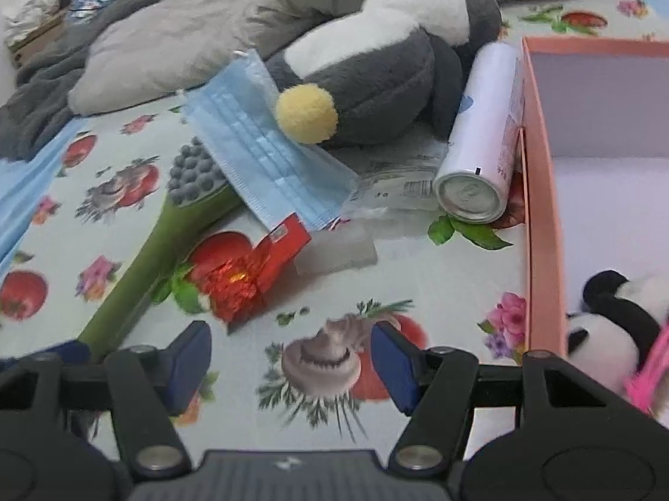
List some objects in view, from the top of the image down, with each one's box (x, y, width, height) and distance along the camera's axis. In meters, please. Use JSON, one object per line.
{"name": "white cylindrical can", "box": [433, 42, 89, 182], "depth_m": 0.308}
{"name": "blue face mask", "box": [183, 51, 174, 180], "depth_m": 0.401}
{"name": "clear plastic package", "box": [334, 123, 115, 97], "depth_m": 0.349}
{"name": "green massage hammer", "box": [79, 137, 162, 222], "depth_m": 0.405}
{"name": "red candy wrapper", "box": [200, 215, 110, 110], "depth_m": 0.340}
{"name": "clear plastic package", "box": [294, 221, 83, 54], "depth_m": 0.351}

